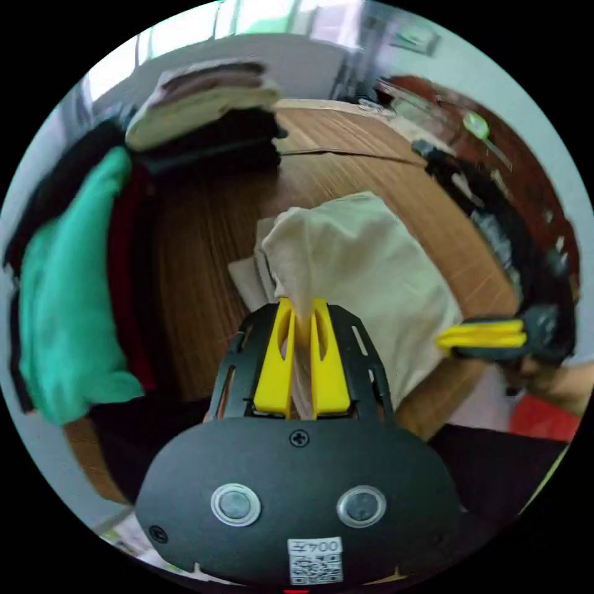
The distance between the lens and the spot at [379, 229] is 0.589m.
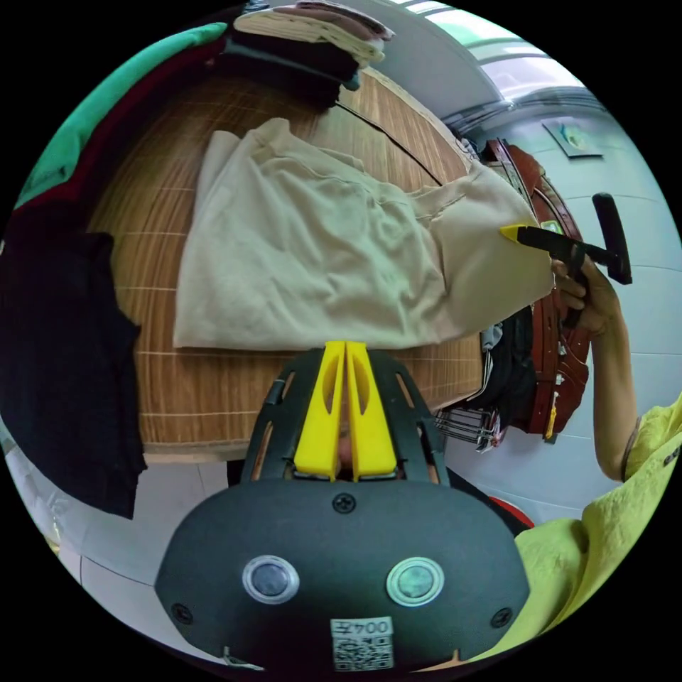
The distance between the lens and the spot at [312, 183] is 0.498m.
